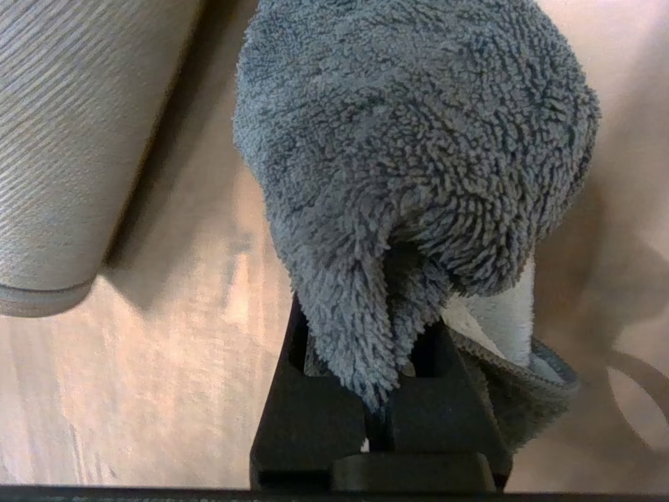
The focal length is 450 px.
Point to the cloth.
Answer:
(414,140)

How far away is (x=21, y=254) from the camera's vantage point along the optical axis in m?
0.231

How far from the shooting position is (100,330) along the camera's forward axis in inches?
15.25

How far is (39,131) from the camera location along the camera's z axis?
0.597 feet

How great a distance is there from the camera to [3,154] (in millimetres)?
183

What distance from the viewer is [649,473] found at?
0.185 m

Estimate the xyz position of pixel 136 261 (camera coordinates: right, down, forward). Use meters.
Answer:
(-0.140, 0.008, 0.313)

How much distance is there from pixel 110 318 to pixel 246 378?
0.158m

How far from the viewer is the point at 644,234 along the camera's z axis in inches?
6.01

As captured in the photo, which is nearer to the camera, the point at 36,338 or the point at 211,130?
the point at 211,130

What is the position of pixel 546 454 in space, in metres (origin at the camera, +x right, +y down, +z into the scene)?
(0.095, 0.091, 0.203)

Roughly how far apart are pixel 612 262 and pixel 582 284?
0.013 metres

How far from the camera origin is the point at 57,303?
0.942 feet

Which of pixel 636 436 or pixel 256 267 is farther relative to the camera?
pixel 256 267

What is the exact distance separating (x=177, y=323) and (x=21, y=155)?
15.4cm

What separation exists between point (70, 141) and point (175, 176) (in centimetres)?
7.0

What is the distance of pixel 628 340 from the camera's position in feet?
0.555

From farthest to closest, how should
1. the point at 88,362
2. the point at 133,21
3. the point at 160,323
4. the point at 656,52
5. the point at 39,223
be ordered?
the point at 88,362 > the point at 160,323 > the point at 39,223 > the point at 133,21 > the point at 656,52
